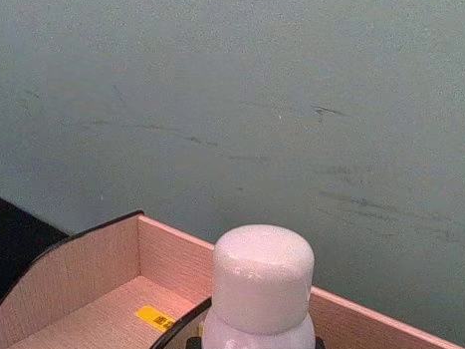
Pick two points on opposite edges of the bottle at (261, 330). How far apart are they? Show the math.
Physical size: about 3.8 cm
Edge pixels: (203, 331), (313, 330)
Size in the image = sqrt((313 - 203)^2 + (331 - 330)^2) = 110 px
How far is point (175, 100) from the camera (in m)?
0.354
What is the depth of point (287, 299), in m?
0.118
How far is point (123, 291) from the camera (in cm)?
30.5
